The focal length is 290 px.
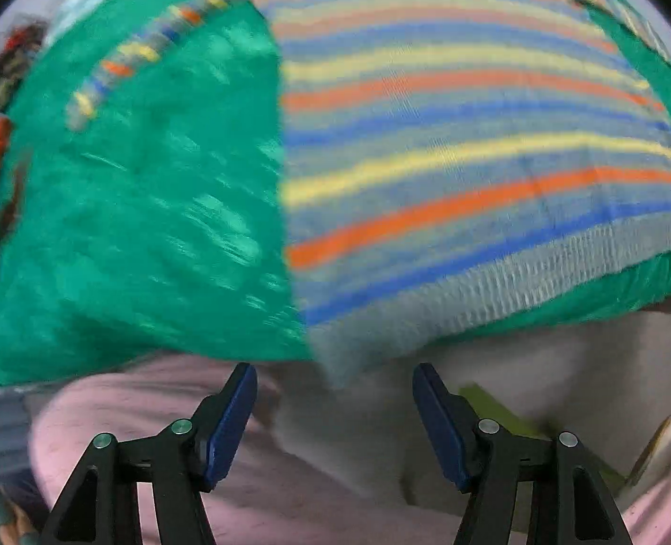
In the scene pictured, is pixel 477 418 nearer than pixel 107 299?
Yes

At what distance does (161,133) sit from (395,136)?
16.1 centimetres

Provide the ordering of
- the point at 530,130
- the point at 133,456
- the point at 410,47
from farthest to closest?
1. the point at 410,47
2. the point at 530,130
3. the point at 133,456

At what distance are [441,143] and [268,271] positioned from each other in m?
0.11

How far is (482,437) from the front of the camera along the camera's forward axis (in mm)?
65

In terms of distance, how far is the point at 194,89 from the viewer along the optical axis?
170 mm

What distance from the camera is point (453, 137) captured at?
0.13m

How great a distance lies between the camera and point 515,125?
4.99 inches

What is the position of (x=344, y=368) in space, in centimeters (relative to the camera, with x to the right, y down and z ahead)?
(0.4, 4.4, 12.9)

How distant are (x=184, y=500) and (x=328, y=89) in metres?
0.19

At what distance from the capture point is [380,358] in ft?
0.42

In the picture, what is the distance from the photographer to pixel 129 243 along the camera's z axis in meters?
0.15

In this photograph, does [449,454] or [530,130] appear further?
[530,130]

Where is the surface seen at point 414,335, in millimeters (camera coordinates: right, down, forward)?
(36, 28, 125)

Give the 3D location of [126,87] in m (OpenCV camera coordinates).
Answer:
(-0.206, -0.190, 0.191)

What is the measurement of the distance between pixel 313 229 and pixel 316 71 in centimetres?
10.7

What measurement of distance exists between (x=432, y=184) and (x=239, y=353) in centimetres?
12.8

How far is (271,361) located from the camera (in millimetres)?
145

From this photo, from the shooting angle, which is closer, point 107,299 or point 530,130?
point 530,130

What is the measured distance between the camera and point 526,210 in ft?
0.39

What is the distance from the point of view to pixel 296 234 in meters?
0.13

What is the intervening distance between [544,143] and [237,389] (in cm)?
19.3

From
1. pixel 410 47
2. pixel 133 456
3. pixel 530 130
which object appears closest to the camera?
pixel 133 456
